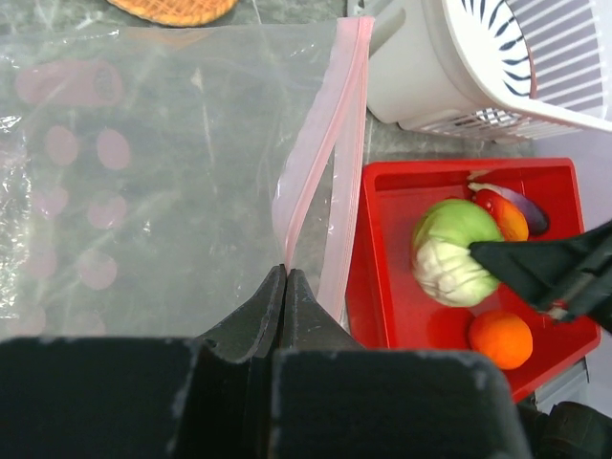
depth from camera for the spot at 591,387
0.689m
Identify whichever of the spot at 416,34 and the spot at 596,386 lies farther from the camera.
the spot at 596,386
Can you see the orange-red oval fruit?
yes
